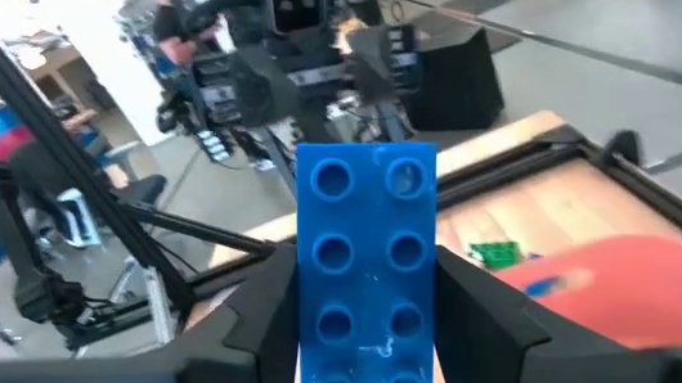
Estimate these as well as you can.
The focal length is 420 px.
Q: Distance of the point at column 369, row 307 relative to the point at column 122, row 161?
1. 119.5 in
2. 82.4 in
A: 1
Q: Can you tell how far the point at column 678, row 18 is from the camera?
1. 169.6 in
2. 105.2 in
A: 2
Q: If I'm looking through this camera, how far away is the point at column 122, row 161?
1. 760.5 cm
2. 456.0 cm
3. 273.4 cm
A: 3
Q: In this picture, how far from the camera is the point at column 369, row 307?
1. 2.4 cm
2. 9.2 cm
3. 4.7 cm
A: 2
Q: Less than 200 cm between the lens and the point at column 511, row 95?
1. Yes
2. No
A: 2
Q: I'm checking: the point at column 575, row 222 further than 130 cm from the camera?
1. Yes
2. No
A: 2
